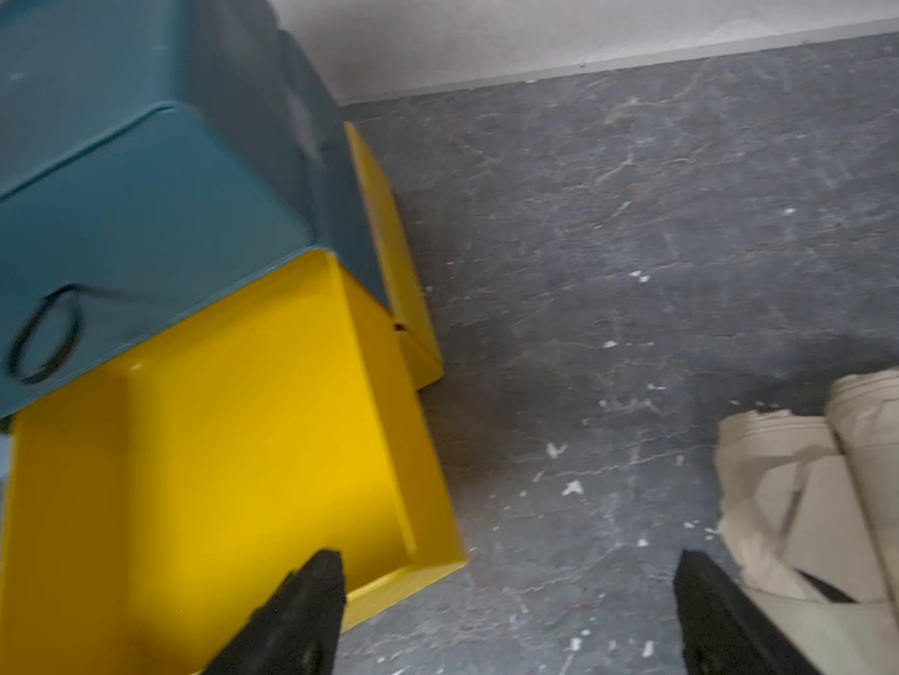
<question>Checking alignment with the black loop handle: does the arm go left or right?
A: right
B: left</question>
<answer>B</answer>
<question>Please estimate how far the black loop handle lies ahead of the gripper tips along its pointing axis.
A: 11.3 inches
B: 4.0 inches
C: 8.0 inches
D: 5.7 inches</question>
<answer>B</answer>
